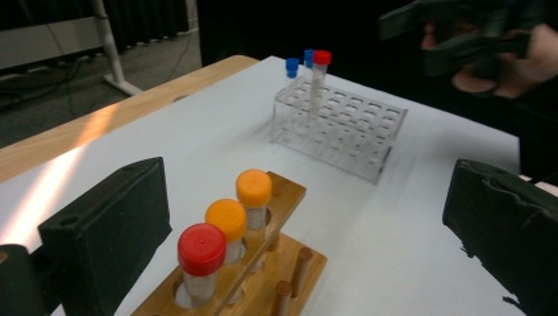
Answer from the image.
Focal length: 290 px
* **the red cap near (202, 240) breadth:** 0.020 m
* **depth at the red cap near (202, 240):** 0.125 m
